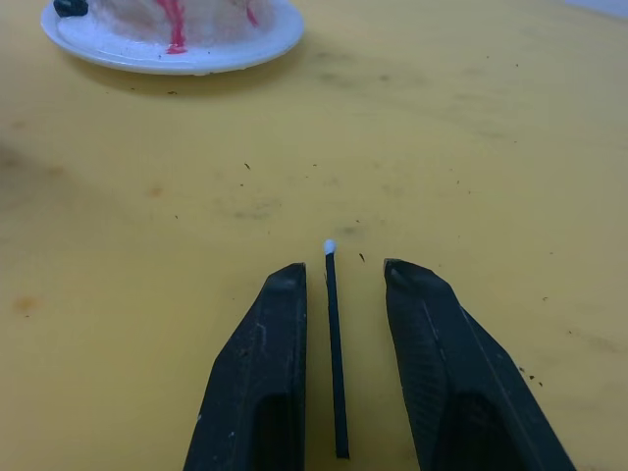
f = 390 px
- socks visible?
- No.
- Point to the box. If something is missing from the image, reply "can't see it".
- can't see it
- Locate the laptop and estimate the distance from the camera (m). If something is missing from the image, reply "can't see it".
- can't see it
- How much is the distance from the match at (334, 343) to the spot at pixel (97, 101)? If something is missing from the image, reply "can't see it".
- ~0.136 m.
- The spot at pixel (268, 26) — depth?
- ~0.180 m.
